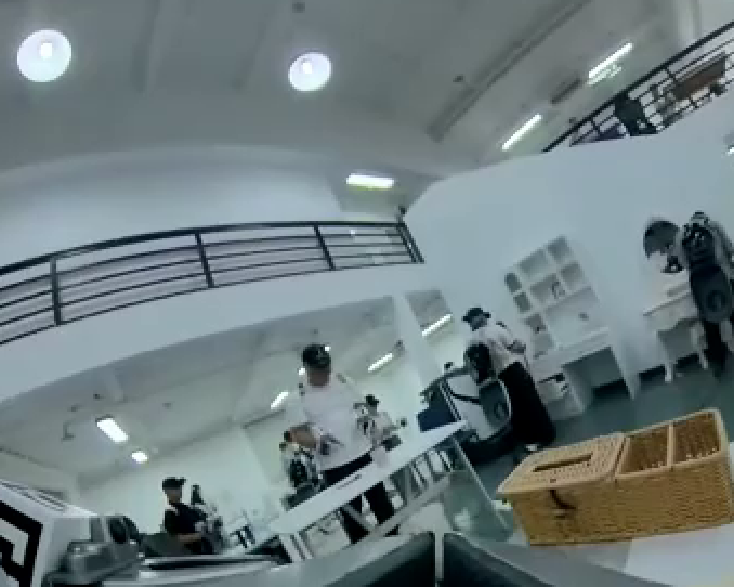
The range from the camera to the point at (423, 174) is 6.51 m.
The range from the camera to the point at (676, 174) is 2.38 m.
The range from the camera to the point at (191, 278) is 3.49 m.
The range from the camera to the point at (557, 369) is 3.03 m.
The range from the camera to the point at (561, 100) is 6.32 m.
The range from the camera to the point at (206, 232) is 3.69 m.
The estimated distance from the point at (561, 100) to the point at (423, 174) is 3.73 m.
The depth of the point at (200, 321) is 3.09 m.
